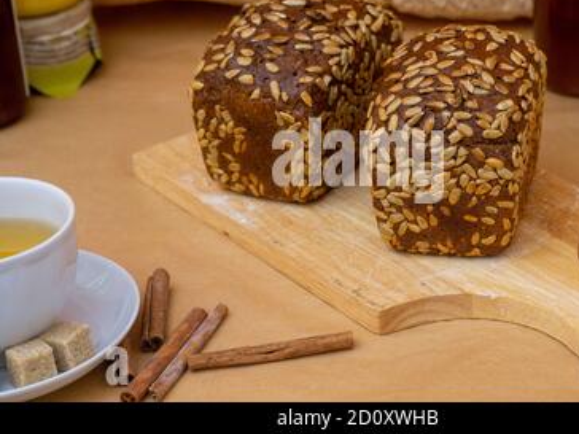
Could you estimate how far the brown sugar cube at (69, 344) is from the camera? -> 103.7 centimetres.
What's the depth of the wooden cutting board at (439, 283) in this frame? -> 110.5 centimetres.
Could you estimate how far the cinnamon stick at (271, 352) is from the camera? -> 107.5 centimetres.
